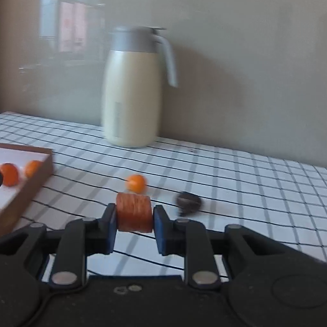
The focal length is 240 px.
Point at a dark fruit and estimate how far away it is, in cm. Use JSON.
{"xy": [189, 201], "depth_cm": 33.1}
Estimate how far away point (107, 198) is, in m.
0.37
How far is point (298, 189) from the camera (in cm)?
40.9
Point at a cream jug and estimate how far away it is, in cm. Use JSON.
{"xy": [132, 89], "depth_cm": 49.3}
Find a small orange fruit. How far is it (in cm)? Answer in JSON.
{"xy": [135, 182], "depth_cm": 37.6}
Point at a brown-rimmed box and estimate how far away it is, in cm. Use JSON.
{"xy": [39, 186], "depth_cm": 36.5}
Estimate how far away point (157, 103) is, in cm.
53.3
